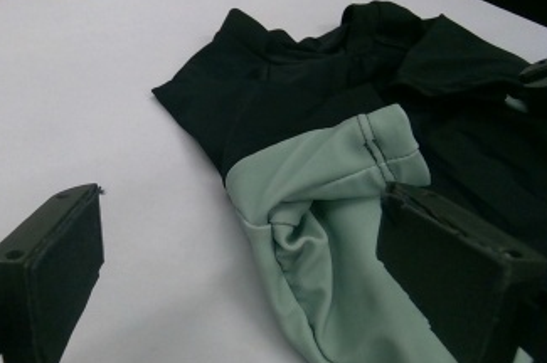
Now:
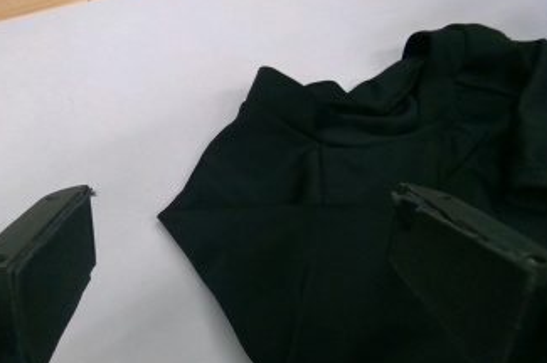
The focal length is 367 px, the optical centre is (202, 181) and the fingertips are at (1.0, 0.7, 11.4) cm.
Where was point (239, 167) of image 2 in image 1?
[212, 70]
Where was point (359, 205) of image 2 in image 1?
[288, 85]
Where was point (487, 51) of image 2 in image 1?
[394, 18]
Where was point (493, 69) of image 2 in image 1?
[401, 34]
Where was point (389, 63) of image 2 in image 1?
[328, 30]
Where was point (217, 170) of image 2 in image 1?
[196, 72]
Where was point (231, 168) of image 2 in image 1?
[206, 72]
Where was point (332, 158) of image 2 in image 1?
[276, 70]
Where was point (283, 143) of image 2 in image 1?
[243, 61]
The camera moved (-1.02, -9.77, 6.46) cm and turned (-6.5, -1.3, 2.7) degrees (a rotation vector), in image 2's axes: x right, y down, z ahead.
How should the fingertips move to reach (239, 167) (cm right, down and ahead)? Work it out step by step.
In image 1: (212, 70)
Lens distortion: small
Without the rotation = (212, 70) rotated by (6.5, 1.3, -2.7) degrees = (214, 22)
Shift in y = 22 - 167 = -145 px
Pixels from centre = 22 - 181 = -159 px
Depth = (focal length * move down - pixels from centre * move ahead) / shift = (367 * (-9.77) - (-159) * 6.46) / (-145) = (-3585.59 - (-1027.14)) / (-145) = -2558.45 / (-145) = 17.6 cm
Right of the camera = (x - centre x) * depth / focal length = (239 - 202) * 17.6 / 367 = 1.8 cm
Down from the camera = (y - centre y) * depth / focal length = (167 - 181) * 17.6 / 367 = -0.7 cm
Offset = (right, down, depth) - fingertips = (1.8, -0.7, 17.6) - (1.0, 0.7, 11.4) = (0.8, -1.4, 6.2) cm
Is that point where the fingertips would close? no
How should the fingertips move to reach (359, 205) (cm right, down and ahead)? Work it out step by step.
In image 1: (288, 85)
Lens distortion: small
Without the rotation = (288, 85) rotated by (6.5, 1.3, -2.7) degrees = (294, 34)
Shift in y = 34 - 205 = -171 px
Pixels from centre = 34 - 181 = -147 px
Depth = (focal length * move down - pixels from centre * move ahead) / shift = (367 * (-9.77) - (-147) * 6.46) / (-171) = (-3585.59 - (-949.62)) / (-171) = -2635.97 / (-171) = 15.4 cm
Right of the camera = (x - centre x) * depth / focal length = (359 - 202) * 15.4 / 367 = 6.6 cm
Down from the camera = (y - centre y) * depth / focal length = (205 - 181) * 15.4 / 367 = 1.0 cm
Offset = (right, down, depth) - fingertips = (6.6, 1.0, 15.4) - (1.0, 0.7, 11.4) = (5.6, 0.3, 4.0) cm
Is that point where the fingertips would close? no
